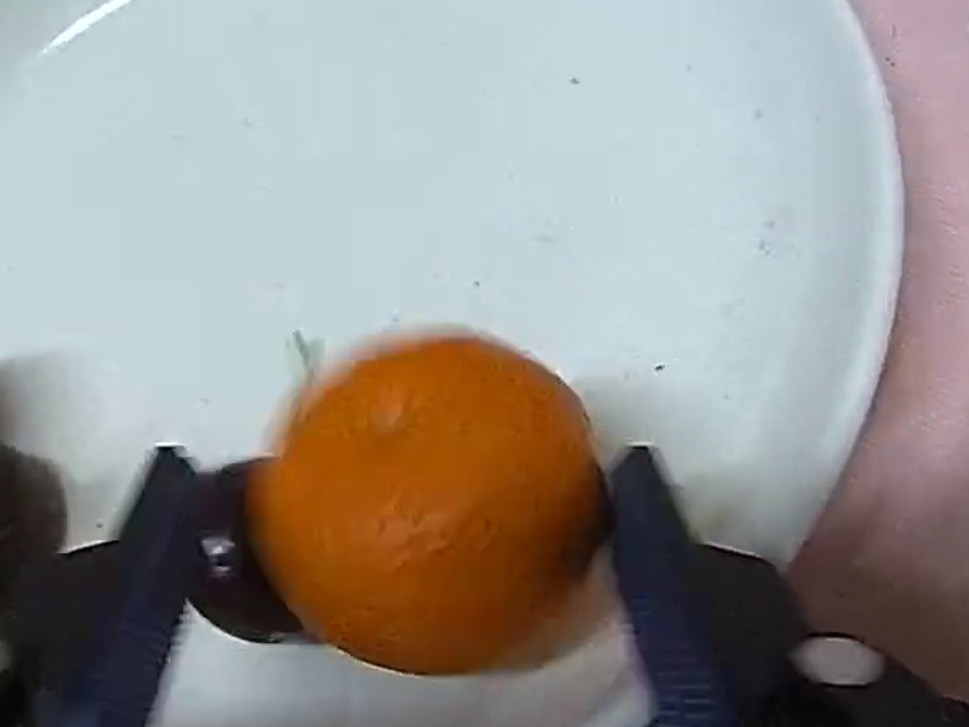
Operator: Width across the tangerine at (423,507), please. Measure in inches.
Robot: 1.6 in
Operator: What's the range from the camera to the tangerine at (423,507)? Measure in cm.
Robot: 10.5 cm
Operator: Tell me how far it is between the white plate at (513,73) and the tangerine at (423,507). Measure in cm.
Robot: 12.6 cm
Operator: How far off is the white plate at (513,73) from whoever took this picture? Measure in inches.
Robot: 8.3 in
